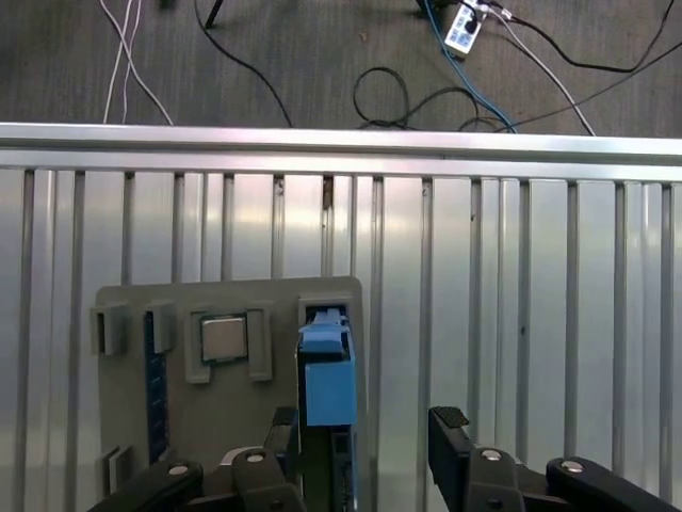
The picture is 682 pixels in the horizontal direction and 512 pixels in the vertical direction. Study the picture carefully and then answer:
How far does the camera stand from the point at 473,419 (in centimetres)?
34.0

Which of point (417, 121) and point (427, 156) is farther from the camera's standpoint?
point (417, 121)

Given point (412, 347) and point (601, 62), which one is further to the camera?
point (601, 62)

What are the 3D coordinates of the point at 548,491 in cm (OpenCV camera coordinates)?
(5.3, 5.8, 10.6)

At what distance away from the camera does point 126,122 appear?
118.7 centimetres

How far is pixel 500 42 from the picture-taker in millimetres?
1206

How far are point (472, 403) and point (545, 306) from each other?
0.323 ft

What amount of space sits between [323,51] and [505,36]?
52.7 centimetres

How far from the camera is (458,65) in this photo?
1202 millimetres

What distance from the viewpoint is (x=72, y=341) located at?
33.7 centimetres

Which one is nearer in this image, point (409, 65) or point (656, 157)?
point (656, 157)

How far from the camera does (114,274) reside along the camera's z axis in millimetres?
337

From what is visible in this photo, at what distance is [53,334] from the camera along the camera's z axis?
1.101 feet

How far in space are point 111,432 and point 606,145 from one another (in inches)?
18.01

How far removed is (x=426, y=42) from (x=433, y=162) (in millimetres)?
1029

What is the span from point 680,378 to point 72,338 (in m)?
0.494

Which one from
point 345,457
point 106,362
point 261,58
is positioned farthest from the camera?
point 261,58

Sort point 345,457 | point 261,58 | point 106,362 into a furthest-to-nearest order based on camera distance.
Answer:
point 261,58 → point 106,362 → point 345,457

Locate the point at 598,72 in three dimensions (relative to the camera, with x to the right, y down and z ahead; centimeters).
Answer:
(75.9, -55.1, 122.2)

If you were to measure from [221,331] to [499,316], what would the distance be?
0.723 feet

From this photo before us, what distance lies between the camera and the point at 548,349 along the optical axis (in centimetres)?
34.1

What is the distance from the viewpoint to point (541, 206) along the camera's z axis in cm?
34.4

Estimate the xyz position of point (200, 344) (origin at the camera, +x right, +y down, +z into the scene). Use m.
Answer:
(-0.104, 0.063, 0.319)
